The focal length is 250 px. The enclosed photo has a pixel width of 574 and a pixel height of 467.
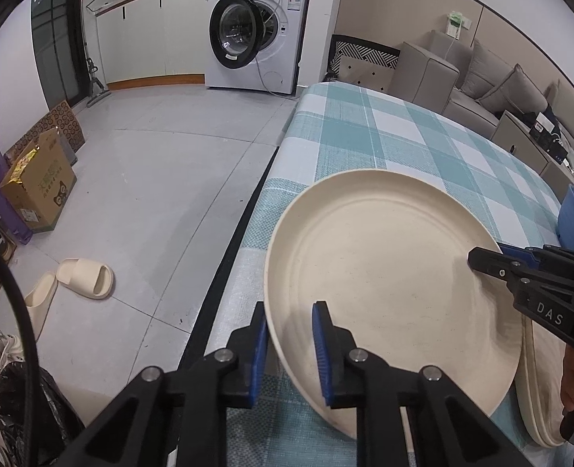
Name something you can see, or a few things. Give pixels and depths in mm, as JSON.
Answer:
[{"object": "cream plate", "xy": [389, 295], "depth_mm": 143}]

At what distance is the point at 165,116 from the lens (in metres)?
1.171

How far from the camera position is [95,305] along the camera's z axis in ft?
1.713

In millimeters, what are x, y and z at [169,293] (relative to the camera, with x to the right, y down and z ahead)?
(-318, 157, 588)

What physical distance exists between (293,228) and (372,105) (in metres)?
0.318

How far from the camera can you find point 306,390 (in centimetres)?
8.9

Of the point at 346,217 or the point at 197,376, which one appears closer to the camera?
the point at 197,376

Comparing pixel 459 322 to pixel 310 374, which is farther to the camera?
pixel 459 322

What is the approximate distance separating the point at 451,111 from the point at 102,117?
220.0 cm

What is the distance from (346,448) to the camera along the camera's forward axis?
0.291 ft

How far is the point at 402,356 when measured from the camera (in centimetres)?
11.8

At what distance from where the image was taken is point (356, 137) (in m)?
0.266

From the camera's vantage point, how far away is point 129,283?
0.586m

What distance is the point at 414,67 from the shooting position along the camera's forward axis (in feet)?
3.287

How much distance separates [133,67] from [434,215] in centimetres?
232.5

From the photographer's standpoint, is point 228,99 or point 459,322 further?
point 228,99

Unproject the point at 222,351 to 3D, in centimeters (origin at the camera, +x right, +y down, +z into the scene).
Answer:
(-2.2, 4.0, 7.4)

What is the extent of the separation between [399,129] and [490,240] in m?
0.217
